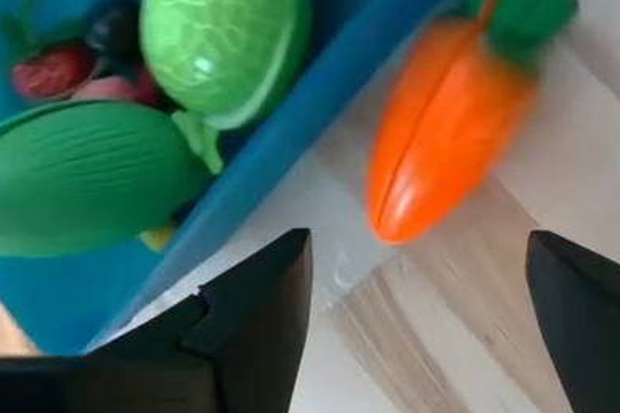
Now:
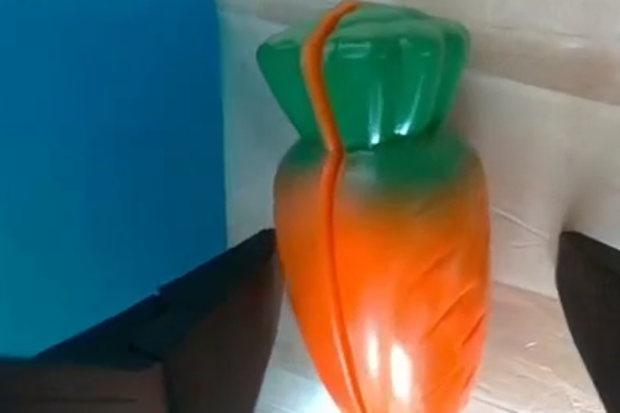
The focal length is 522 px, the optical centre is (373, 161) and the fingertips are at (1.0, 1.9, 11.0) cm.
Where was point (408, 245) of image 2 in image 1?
[478, 89]
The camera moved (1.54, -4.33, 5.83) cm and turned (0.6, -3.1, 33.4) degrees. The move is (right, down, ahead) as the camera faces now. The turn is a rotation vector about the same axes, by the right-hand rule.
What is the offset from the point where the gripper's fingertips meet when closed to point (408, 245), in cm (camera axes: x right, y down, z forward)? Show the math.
Match in image 1: (478, 89)
Lens distortion: small
With the camera's turn undone = (478, 89) rotated by (-0.6, 3.1, -33.4) degrees = (450, 39)
Disparity in y = 39 − 245 = -206 px
Pixels from centre = 39 − 161 = -122 px
Depth = (focal length × move down − pixels from centre × move ahead) / disparity = (522 × (-4.33) − (-122) × 5.83) / (-206) = (-2260.26 − (-711.26)) / (-206) = -1549 / (-206) = 7.5 cm
Right of the camera = (x − centre x) × depth / focal length = (408 − 373) × 7.5 / 522 = 0.5 cm
Down from the camera = (y − centre y) × depth / focal length = (245 − 161) × 7.5 / 522 = 1.2 cm
Offset = (right, down, depth) − fingertips = (0.5, 1.2, 7.5) − (1.0, 1.9, 11.0) = (-0.5, -0.7, -3.5) cm
Would the fingertips close on that exact spot? no
